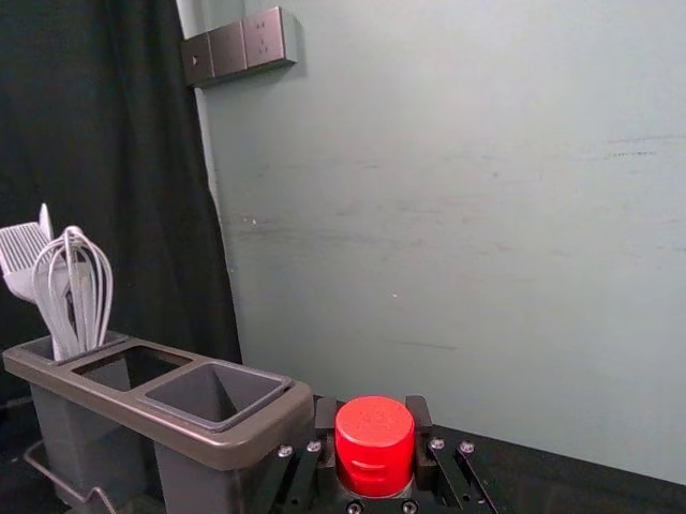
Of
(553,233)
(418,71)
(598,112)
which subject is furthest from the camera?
(418,71)

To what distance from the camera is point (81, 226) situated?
0.803m

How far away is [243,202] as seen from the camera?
909 millimetres

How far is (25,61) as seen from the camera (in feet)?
2.341

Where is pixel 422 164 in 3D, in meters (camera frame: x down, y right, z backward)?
(-0.154, 0.133, -0.693)

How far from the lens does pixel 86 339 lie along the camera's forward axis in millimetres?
291

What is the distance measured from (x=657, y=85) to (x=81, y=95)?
914mm

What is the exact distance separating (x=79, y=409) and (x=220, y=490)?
145 mm

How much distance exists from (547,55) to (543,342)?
1.378 ft

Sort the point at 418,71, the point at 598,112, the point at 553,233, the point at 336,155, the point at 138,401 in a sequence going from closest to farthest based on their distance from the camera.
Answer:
the point at 138,401
the point at 598,112
the point at 553,233
the point at 418,71
the point at 336,155

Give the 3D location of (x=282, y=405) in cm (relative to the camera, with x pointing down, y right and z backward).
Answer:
(7.0, -2.8, -20.1)

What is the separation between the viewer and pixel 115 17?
79.6cm

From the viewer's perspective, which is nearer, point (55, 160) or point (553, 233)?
point (553, 233)

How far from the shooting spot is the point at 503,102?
61.1 cm

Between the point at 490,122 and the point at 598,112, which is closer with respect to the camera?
the point at 598,112

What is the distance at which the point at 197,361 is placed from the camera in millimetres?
254

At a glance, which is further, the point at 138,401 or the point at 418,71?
the point at 418,71

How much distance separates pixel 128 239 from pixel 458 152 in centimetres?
66.2

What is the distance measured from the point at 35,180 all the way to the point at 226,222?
1.166 feet

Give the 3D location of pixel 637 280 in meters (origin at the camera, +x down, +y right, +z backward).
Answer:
(0.031, 0.407, -0.577)

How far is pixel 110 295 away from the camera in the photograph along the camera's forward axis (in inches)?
11.38

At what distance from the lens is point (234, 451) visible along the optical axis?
17.3cm

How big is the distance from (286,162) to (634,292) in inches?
24.35
